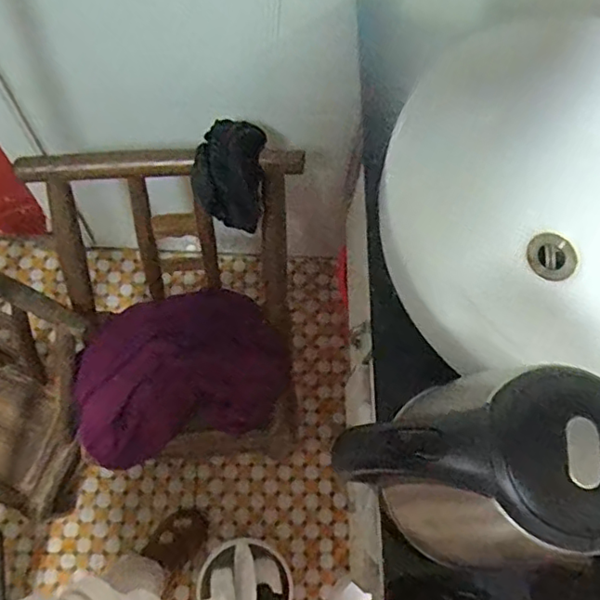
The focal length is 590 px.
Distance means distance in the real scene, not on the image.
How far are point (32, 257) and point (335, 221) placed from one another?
746 mm

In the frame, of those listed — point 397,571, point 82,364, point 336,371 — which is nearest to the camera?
point 397,571

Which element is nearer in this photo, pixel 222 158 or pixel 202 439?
pixel 222 158

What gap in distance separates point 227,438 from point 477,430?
1028 mm

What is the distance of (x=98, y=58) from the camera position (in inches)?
35.98

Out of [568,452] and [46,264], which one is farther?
[46,264]

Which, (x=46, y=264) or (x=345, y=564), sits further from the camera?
(x=46, y=264)

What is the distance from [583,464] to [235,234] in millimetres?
1139

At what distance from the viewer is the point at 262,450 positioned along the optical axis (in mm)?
1291

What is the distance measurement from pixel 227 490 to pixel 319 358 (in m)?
0.362

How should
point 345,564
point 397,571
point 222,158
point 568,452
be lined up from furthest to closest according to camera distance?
point 345,564, point 222,158, point 397,571, point 568,452

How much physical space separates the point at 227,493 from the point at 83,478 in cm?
31.1

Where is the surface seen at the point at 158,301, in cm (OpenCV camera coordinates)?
(-24.3, 0.2, 100.5)

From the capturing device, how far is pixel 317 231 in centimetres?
136.6

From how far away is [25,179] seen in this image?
78.5 centimetres

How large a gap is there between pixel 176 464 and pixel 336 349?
1.462ft

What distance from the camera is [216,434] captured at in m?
1.299

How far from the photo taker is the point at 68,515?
4.093 feet

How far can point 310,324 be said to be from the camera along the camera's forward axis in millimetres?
1415

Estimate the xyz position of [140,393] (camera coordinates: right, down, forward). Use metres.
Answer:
(-0.276, 0.162, 1.015)

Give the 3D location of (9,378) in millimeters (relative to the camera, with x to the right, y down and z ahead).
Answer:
(-567, 153, 1141)

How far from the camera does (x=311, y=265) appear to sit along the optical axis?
1404 millimetres

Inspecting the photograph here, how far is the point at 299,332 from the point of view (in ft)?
4.607
